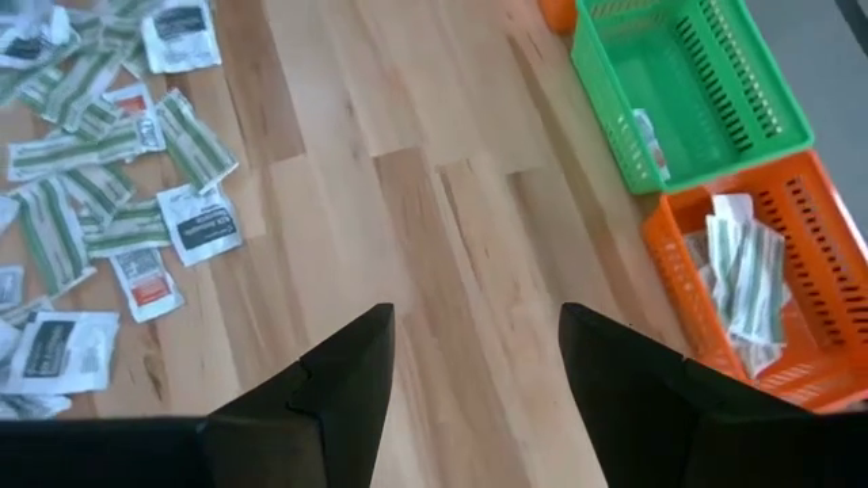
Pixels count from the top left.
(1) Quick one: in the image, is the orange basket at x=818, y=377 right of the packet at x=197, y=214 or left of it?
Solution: right
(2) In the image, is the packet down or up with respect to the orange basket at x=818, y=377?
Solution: up
